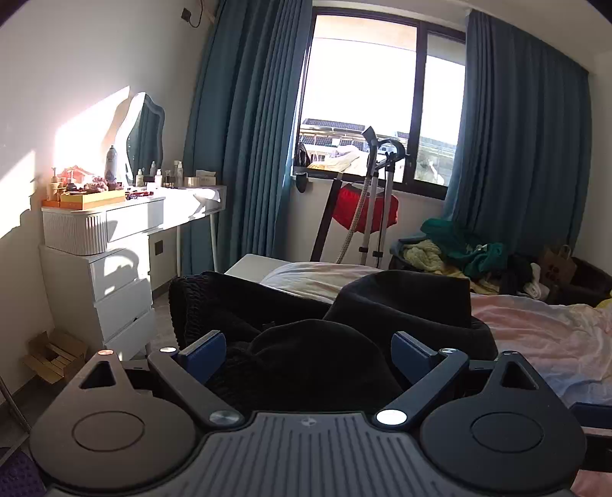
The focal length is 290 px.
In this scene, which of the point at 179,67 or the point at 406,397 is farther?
the point at 179,67

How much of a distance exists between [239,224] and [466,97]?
72.42 inches

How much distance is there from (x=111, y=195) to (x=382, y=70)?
1.970 metres

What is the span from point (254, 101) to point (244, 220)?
858 mm

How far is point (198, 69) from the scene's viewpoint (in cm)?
166.9

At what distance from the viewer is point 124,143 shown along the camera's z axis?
1.169 meters

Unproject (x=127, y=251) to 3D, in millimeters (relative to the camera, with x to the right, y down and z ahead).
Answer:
(-738, -59, 984)

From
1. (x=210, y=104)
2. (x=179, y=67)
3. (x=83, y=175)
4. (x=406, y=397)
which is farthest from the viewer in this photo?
(x=210, y=104)

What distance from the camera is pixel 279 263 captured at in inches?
60.87

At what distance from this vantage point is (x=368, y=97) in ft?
6.001

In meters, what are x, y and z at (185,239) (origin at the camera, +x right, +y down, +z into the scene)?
(-0.949, -0.202, 2.020)

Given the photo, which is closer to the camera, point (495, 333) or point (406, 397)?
point (406, 397)

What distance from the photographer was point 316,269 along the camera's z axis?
788 millimetres

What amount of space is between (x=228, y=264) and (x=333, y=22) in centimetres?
214.4

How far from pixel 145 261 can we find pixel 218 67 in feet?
5.057

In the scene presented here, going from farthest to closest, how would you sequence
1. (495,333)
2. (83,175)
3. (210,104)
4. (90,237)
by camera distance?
1. (210,104)
2. (83,175)
3. (90,237)
4. (495,333)

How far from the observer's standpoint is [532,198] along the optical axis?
159.1cm

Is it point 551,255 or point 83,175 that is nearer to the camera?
point 83,175

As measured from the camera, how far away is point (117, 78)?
3.235 ft

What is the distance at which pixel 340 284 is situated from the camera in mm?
725

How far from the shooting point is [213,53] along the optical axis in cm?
161.4

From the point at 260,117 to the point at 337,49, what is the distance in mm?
870

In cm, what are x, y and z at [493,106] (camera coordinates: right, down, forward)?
(126.3, -110.3, 143.3)
